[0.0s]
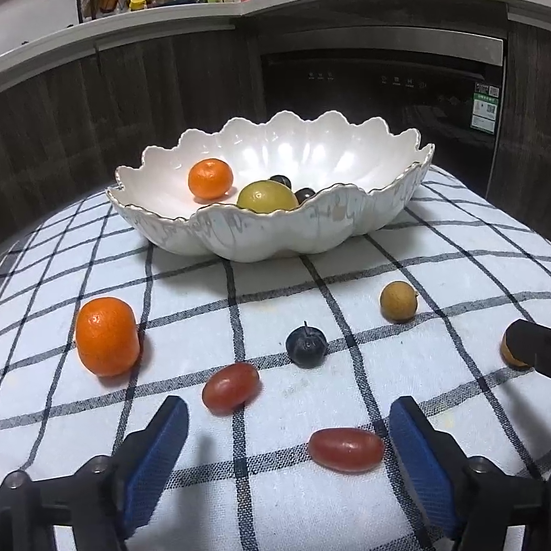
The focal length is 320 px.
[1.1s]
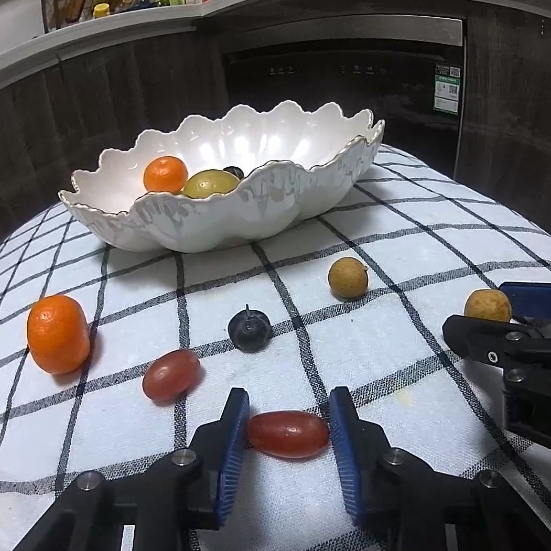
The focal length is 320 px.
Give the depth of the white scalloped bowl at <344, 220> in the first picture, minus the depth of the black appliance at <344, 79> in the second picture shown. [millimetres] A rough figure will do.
-316 millimetres
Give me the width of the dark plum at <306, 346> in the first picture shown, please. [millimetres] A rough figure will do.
21 millimetres
